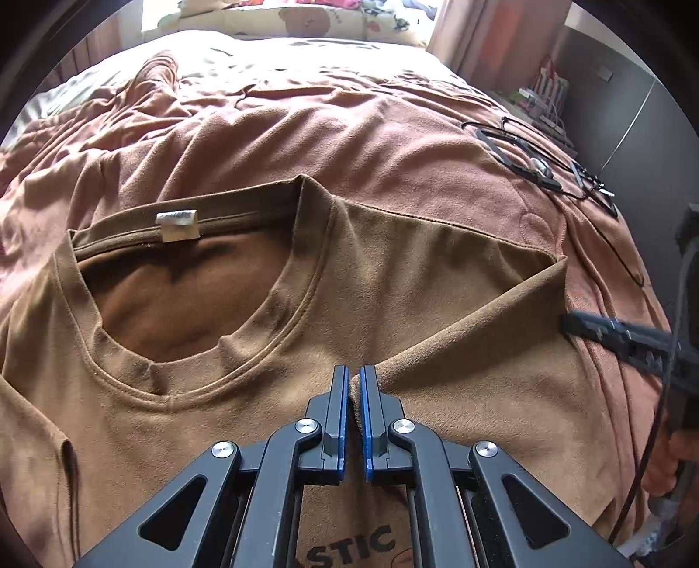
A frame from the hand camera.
What distance is point (x=508, y=378) from the camera at? A rough figure will do. Say it as you would aloud.
fourteen centimetres
What distance is point (x=142, y=394) from the camera at? A rough figure will do. Say it as you would aloud.
ten centimetres
What distance is point (x=450, y=199) from the camera at? A rough figure will do. Say it as you would aloud.
nineteen centimetres
What distance is point (x=206, y=367) from the camera at? A rough figure will do. Say it as you would aloud.
eleven centimetres
What distance is point (x=142, y=331) from the camera at? A rough figure will do. Say it as you would aloud.
eleven centimetres
What distance is point (x=337, y=130) from the camera at? A rough figure will do. Say it as you would aloud.
eighteen centimetres
how far is it point (x=450, y=199) to point (x=142, y=394)
A rough figure will do. Say it as you would aloud.
twenty-four centimetres
